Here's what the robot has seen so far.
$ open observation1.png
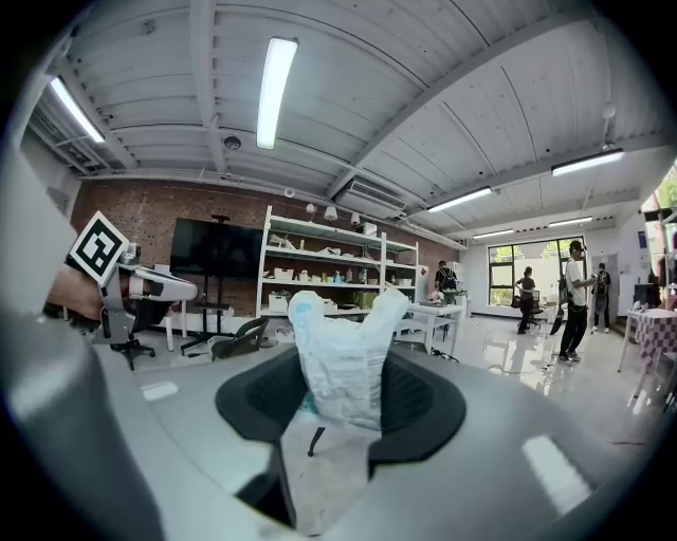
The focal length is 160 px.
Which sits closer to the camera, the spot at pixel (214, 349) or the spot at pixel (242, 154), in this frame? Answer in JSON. {"estimate": "spot at pixel (214, 349)"}
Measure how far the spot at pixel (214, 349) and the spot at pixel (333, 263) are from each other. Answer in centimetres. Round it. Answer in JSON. {"estimate_cm": 226}
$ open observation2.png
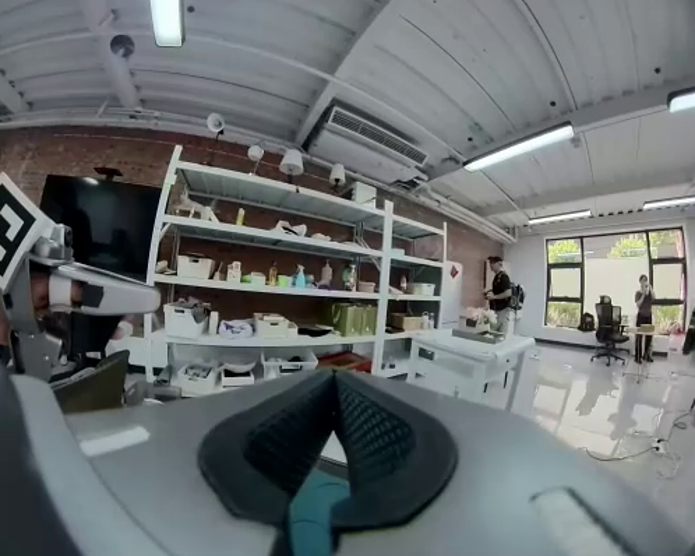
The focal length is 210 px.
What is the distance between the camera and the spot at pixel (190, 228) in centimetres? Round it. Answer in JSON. {"estimate_cm": 138}
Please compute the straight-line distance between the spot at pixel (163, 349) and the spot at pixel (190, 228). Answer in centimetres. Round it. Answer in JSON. {"estimate_cm": 117}
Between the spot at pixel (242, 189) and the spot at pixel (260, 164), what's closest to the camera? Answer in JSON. {"estimate": "spot at pixel (242, 189)"}
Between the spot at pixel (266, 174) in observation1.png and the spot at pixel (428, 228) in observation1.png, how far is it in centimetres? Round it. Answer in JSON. {"estimate_cm": 455}
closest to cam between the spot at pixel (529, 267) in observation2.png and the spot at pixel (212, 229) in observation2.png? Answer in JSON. {"estimate": "spot at pixel (212, 229) in observation2.png"}
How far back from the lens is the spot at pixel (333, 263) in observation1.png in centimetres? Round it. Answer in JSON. {"estimate_cm": 296}
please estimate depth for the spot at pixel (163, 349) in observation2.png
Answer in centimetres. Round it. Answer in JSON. {"estimate_cm": 151}
